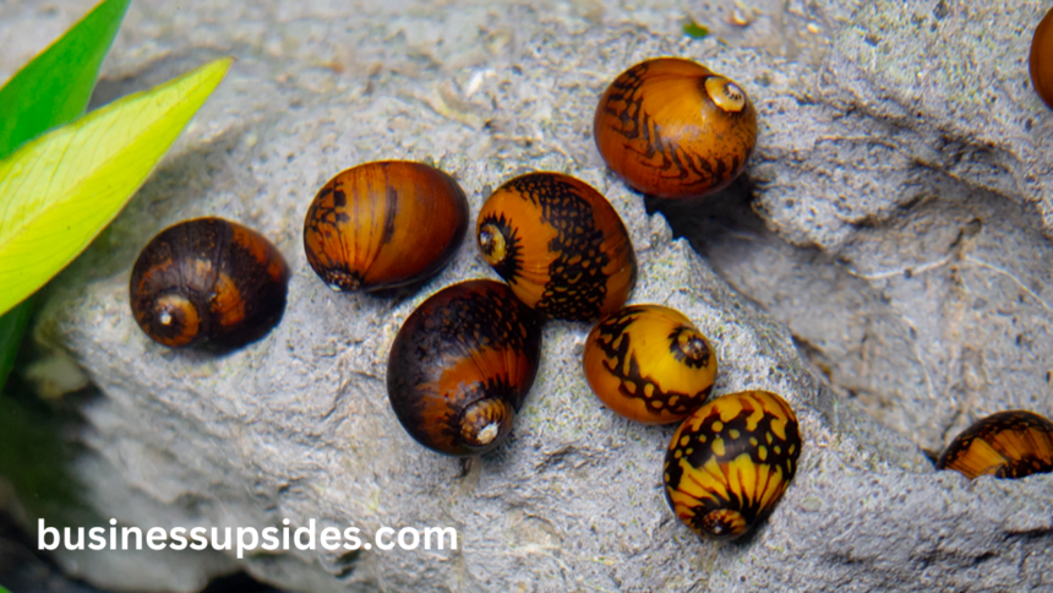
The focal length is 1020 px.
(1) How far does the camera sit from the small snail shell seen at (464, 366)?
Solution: It's about 11.2 cm away.
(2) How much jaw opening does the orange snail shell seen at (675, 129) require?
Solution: Something like 1.9 cm.
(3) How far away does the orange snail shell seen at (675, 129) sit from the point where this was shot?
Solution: Looks like 11.9 cm.
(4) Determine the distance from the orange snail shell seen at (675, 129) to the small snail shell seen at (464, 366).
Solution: Close to 3.7 cm.
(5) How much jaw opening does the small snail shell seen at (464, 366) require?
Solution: 2.0 cm wide.
